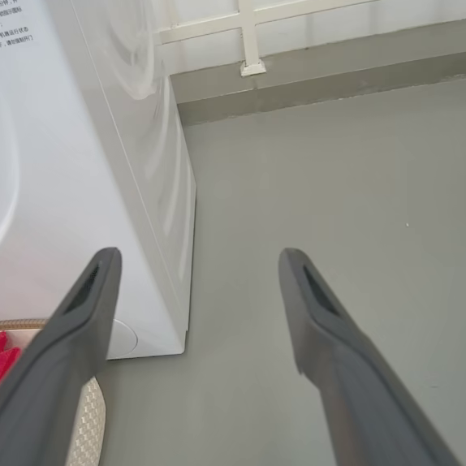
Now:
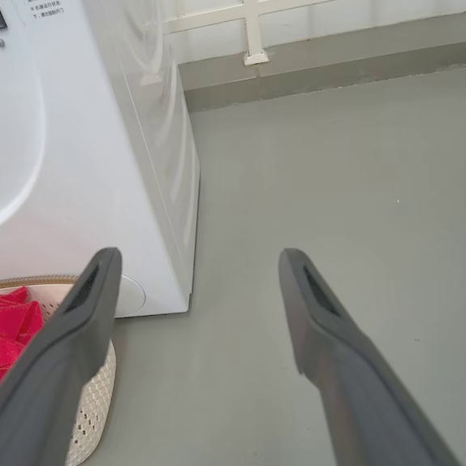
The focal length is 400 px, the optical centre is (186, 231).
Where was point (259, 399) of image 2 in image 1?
[263, 456]
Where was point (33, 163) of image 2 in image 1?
[8, 203]
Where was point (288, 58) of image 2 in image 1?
[286, 69]
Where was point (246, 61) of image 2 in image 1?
[243, 71]
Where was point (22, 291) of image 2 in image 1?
[1, 337]
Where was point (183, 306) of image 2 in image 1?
[178, 347]
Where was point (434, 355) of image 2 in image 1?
[454, 404]
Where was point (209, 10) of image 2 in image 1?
[203, 19]
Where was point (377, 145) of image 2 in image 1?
[381, 162]
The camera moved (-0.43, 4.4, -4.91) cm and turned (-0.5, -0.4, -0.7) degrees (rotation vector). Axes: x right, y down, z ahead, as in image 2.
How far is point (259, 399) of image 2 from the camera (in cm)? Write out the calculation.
In image 1: (263, 456)
Lens distortion: small
Corrected for the turn = (263, 456) rotated by (0.5, 0.4, 0.7) degrees = (263, 453)
Disparity in y = 453 - 399 = 54 px
Pixels from centre = 453 - 231 = 222 px
Depth = (focal length * move down - pixels from centre * move ahead) / disparity = (400 * 4.4 - 222 * (-4.91)) / 54 = (1760 - (-1090.02)) / 54 = 2850.02 / 54 = 52.8 cm
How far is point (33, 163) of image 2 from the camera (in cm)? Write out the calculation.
In image 1: (8, 203)
Lens distortion: small
Corrected for the turn = (8, 203) rotated by (0.5, 0.4, 0.7) degrees = (12, 197)
Disparity in y = 197 - 163 = 34 px
Pixels from centre = 197 - 231 = -34 px
Depth = (focal length * move down - pixels from centre * move ahead) / disparity = (400 * 4.4 - (-34) * (-4.91)) / 34 = (1760 - 166.94) / 34 = 1593.06 / 34 = 46.9 cm
